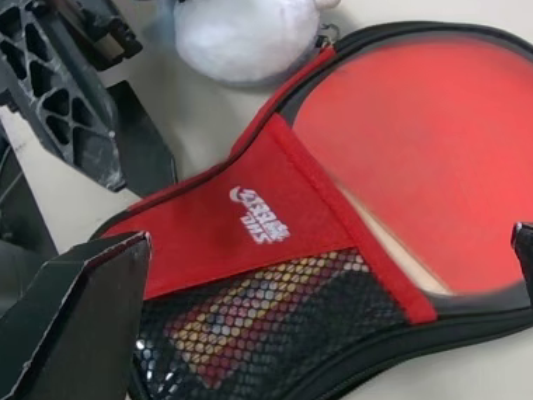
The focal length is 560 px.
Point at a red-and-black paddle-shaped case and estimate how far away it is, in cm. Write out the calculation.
Pixel: (248, 219)
Endpoints: (294, 76), (415, 355)
Size in the image = √((415 - 294)² + (355 - 76)²) = 304 px
Physical size ≈ 15.0 cm
Distance = focal length × physical size / size in the image = 560 × 15.0 / 304 = 27.6 cm
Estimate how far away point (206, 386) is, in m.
0.224
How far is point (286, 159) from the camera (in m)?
0.265
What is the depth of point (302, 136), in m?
0.276
